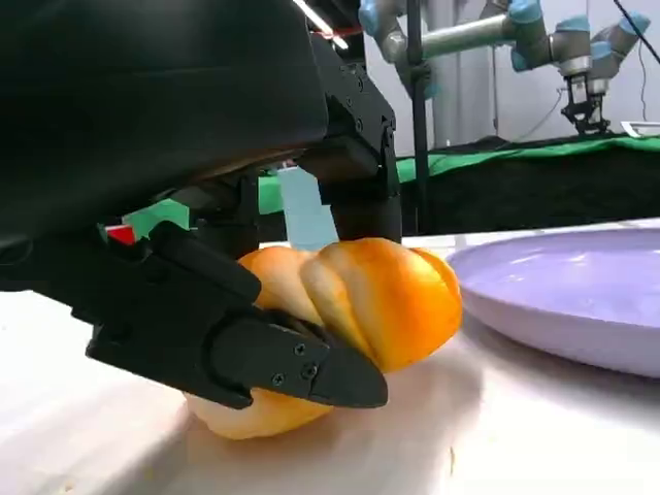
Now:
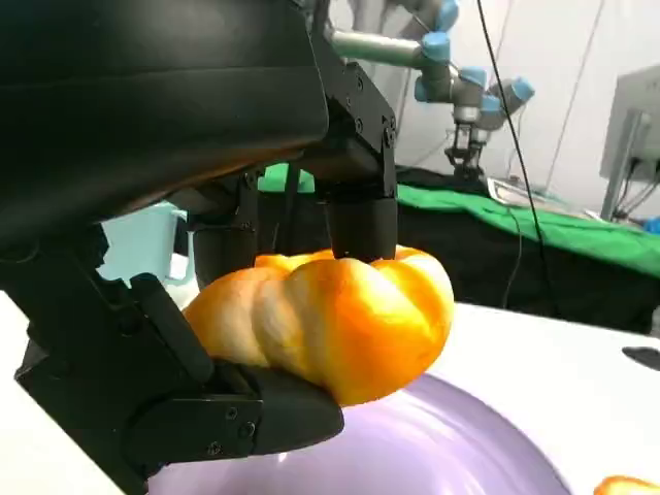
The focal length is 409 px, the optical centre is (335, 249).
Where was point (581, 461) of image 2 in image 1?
out of view
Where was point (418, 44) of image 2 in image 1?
[505, 15]
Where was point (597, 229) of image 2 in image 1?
out of view
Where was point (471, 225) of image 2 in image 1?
[625, 158]
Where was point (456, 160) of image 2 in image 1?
[576, 116]
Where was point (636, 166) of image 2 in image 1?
out of view
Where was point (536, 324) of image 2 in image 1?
out of view
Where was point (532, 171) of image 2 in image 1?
out of view
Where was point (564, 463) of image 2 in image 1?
out of view
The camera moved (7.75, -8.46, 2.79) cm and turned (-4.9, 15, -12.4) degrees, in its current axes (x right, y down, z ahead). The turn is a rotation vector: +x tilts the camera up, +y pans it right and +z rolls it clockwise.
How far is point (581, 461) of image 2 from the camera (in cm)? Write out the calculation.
In image 1: out of view, so can't triangulate
Estimated depth ~ 25.8 cm
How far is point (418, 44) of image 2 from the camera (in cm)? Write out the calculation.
In image 1: (505, 15)
Lens distortion: small
With the camera's turn undone = (505, 15) rotated by (4.9, -15, 12.4) degrees = (442, 19)
Parallax in y = 19 - 44 = -25 px
Pixels from centre = 19 - 249 = -230 px
Depth = (focal length * move down - pixels from centre * move ahead) / parallax = (409 * (-8.46) - (-230) * 2.79) / (-25) = (-3460.14 - (-641.7)) / (-25) = -2818.44 / (-25) = 112.7 cm
